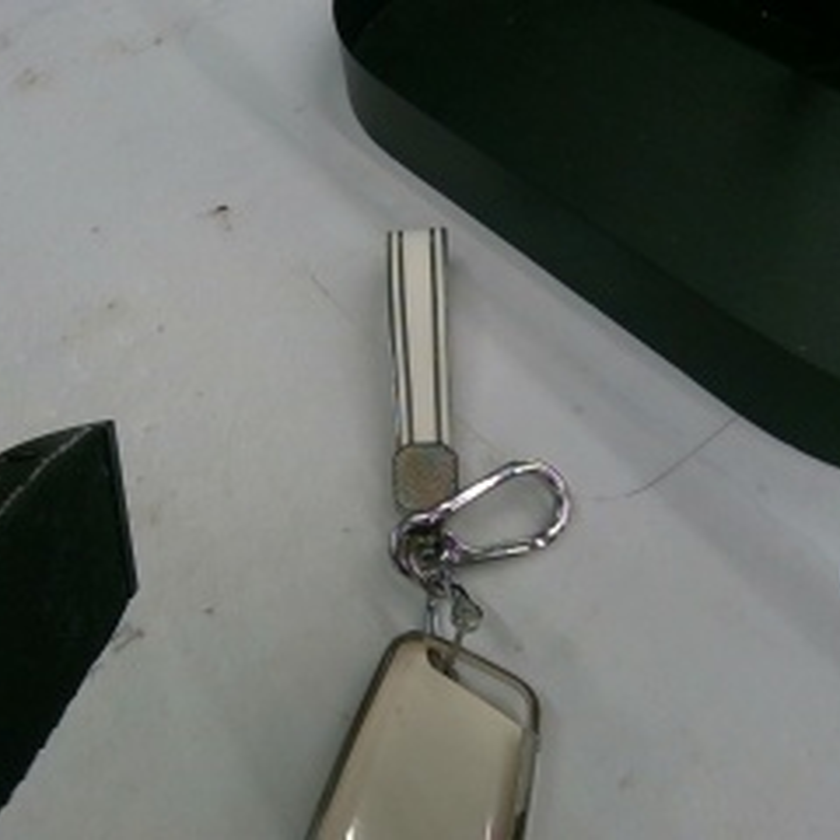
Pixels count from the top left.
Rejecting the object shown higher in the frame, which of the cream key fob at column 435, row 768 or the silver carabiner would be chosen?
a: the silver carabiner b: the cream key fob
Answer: b: the cream key fob
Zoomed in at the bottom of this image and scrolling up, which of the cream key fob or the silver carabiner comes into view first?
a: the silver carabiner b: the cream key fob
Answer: b: the cream key fob
